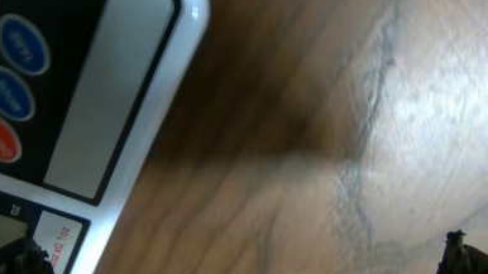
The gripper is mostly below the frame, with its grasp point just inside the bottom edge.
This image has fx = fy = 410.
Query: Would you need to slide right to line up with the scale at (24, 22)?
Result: No.
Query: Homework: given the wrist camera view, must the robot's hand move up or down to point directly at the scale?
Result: Up.
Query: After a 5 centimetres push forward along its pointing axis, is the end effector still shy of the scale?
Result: No.
